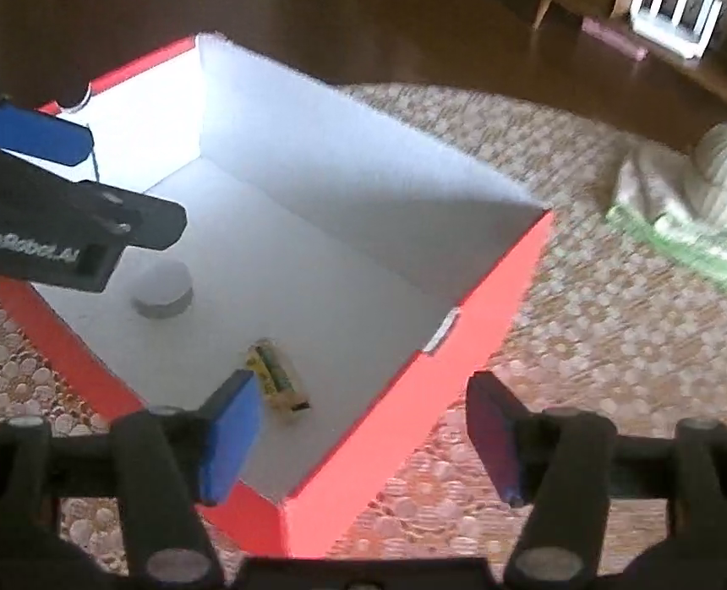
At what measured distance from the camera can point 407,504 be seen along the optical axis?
31.9 centimetres

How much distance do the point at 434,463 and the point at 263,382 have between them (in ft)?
0.341

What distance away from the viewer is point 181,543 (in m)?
0.063

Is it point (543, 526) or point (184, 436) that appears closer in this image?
point (543, 526)

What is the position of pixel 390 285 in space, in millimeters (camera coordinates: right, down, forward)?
(17, -6, 416)

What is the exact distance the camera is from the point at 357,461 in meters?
0.245

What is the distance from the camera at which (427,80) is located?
161.2 centimetres

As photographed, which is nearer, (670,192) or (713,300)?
(713,300)

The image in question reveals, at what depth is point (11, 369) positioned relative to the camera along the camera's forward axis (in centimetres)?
34.2

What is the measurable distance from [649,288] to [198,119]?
36.8cm

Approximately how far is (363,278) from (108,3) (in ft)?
6.296

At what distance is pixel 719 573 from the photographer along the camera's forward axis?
52mm

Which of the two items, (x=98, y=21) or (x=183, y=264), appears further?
(x=98, y=21)

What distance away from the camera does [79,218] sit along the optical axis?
148mm

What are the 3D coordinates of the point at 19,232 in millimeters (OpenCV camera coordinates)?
(-82, -13, 135)

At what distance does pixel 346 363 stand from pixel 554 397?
5.06 inches

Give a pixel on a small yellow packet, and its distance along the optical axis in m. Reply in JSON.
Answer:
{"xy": [279, 379], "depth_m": 0.347}

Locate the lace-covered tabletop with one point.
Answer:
[634, 379]

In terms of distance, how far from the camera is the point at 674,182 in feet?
1.666
